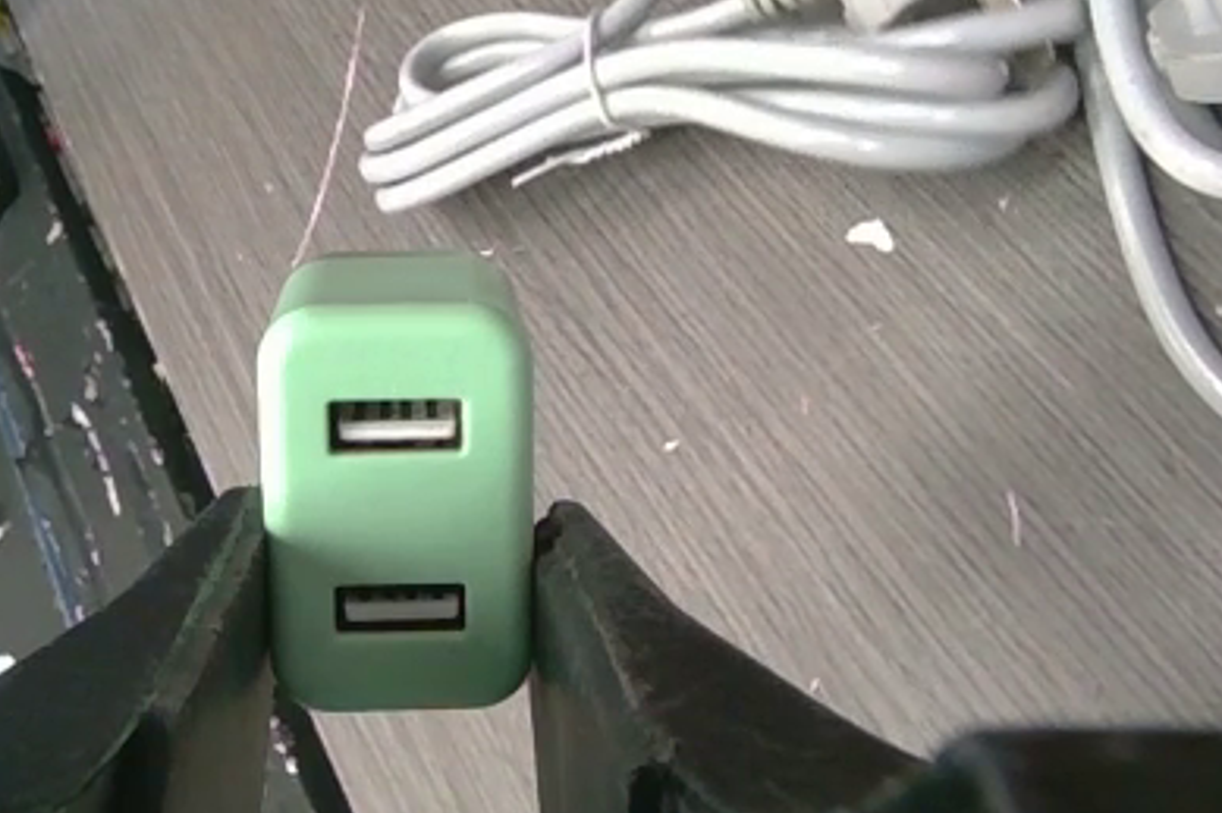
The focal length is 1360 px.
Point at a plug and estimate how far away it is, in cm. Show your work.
Pixel: (391, 353)
Opposite edges: (262, 481), (532, 481)
Size in pixels = 532 - 262 = 270 px
Physical size ≈ 2.5 cm
Depth = focal length · physical size / size in pixels = 1360 · 2.5 / 270 = 12.6 cm
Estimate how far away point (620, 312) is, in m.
0.321
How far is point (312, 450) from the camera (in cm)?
12.5
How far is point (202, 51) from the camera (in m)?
0.457
